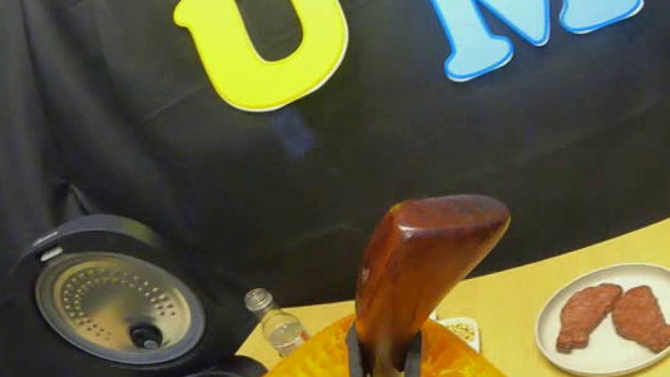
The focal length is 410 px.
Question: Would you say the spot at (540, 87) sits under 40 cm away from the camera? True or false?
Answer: False.

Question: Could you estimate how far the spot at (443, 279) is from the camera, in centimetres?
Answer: Roughly 9.9 cm from the viewpoint.

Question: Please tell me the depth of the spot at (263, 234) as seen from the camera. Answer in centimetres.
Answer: Its depth is about 78.8 cm.

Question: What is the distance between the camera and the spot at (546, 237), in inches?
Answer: The depth is 24.1 in.

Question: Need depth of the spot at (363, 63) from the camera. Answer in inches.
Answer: The depth is 24.3 in.

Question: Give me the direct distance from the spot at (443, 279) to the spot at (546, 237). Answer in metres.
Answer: Roughly 0.613 m.

